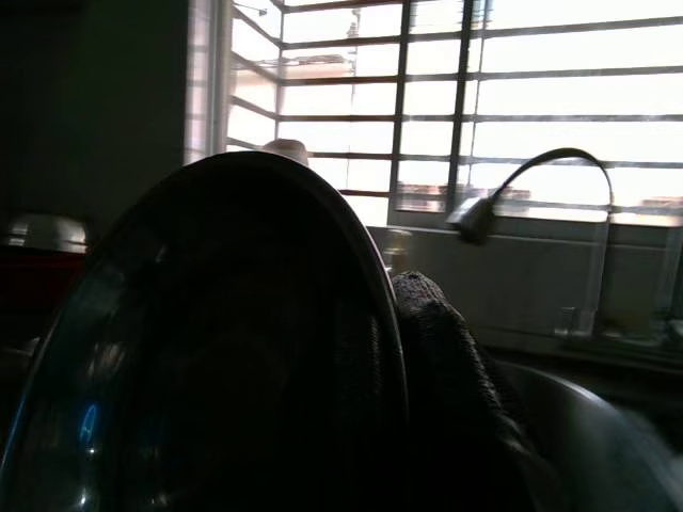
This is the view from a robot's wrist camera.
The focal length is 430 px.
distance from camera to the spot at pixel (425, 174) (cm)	82.1
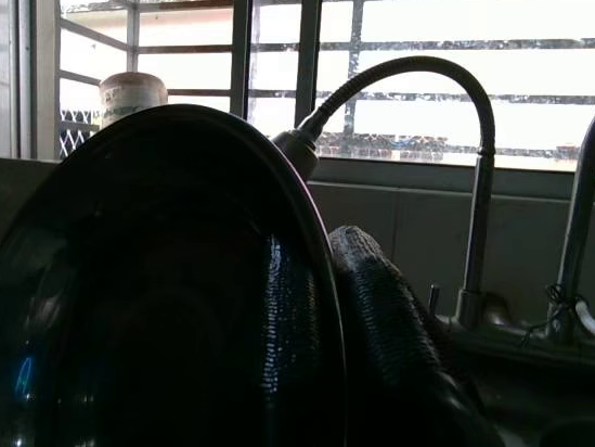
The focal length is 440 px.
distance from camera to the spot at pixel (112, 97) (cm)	71.0
